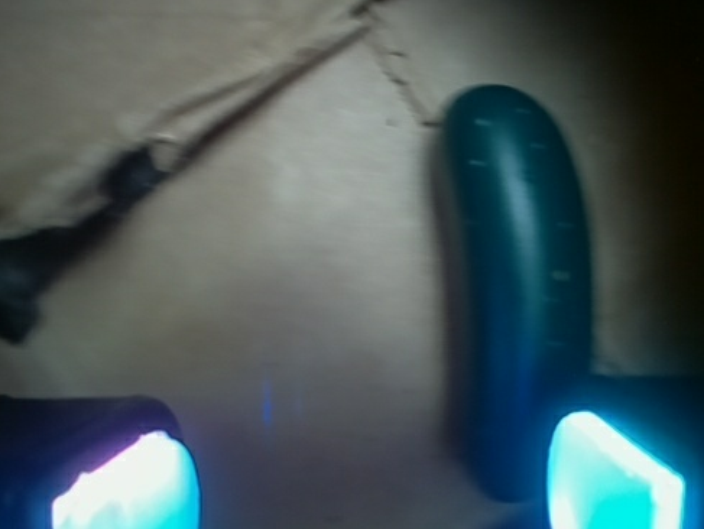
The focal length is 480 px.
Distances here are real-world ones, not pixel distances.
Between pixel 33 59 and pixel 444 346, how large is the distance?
0.346ft

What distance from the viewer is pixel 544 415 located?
7.8 centimetres

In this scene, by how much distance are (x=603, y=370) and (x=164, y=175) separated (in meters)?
0.098

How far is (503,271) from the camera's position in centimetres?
7.6

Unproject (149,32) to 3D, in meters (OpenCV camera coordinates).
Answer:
(-0.042, -0.048, 0.095)

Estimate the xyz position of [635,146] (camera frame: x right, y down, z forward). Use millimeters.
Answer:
(58, -24, 95)

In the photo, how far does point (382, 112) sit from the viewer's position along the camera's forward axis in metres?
0.096

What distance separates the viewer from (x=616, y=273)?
96 millimetres

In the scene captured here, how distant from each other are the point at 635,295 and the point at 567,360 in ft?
0.099

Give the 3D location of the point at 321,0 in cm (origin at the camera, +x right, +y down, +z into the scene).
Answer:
(-0.6, -5.3, 9.4)

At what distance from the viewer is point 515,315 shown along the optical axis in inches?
3.02

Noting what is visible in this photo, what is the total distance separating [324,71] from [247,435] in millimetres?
77

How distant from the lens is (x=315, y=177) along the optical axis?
0.097 m

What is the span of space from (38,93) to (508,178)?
0.312 ft

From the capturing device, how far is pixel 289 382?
0.323 feet

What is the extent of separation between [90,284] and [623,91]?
11.8 centimetres

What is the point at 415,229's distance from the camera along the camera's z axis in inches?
3.80

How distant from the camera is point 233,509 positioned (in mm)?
100
